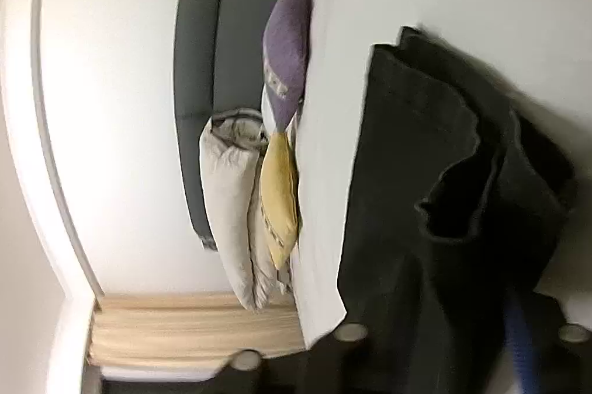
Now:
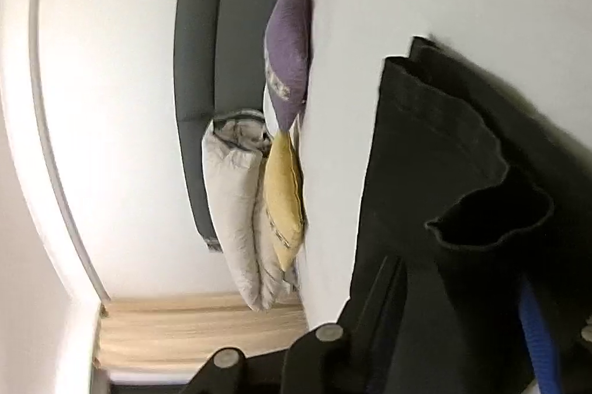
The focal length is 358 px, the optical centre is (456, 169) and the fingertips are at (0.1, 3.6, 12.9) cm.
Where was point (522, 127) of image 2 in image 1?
[499, 105]
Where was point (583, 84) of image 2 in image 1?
[560, 60]
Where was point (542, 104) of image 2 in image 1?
[520, 81]
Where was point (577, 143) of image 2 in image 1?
[553, 117]
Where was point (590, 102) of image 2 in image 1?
[566, 77]
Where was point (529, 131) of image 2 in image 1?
[505, 108]
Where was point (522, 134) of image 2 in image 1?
[499, 112]
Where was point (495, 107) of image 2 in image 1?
[476, 88]
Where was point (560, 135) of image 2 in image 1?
[536, 110]
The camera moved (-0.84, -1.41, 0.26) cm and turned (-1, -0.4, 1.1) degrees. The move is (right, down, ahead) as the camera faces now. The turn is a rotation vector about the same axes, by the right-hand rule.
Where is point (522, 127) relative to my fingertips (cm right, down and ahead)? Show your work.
Match in image 1: (499, 105)
Lens distortion: small
With the camera's turn undone = (499, 105) rotated by (1, 0.4, -1.1) degrees = (500, 98)
Parallax in y = 98 - 127 = -29 px
Pixels from centre = 98 - 169 = -71 px
Depth = (focal length * move down - pixels from centre * move ahead) / parallax = (358 * (-1.41) - (-71) * 0.26) / (-29) = (-504.78 - (-18.46)) / (-29) = -486.32 / (-29) = 16.8 cm
Right of the camera = (x - centre x) * depth / focal length = (522 - 456) * 16.8 / 358 = 3.1 cm
Down from the camera = (y - centre y) * depth / focal length = (127 - 169) * 16.8 / 358 = -2.0 cm
Offset = (right, down, depth) - fingertips = (3.1, -2.0, 16.8) - (0.1, 3.6, 12.9) = (3.0, -5.6, 3.9) cm
Between the fingers? no
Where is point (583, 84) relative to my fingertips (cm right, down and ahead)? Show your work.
Match in image 1: (560, 60)
Lens distortion: small
With the camera's turn undone = (560, 60) rotated by (1, 0.4, -1.1) degrees = (561, 51)
Parallax in y = 51 - 84 = -33 px
Pixels from centre = 51 - 169 = -118 px
Depth = (focal length * move down - pixels from centre * move ahead) / parallax = (358 * (-1.41) - (-118) * 0.26) / (-33) = (-504.78 - (-30.68)) / (-33) = -474.1 / (-33) = 14.4 cm
Right of the camera: about 5.5 cm
Down from the camera: about -3.6 cm
Offset = (right, down, depth) - fingertips = (5.5, -3.6, 14.4) - (0.1, 3.6, 12.9) = (5.4, -7.2, 1.5) cm
Between the fingers? no
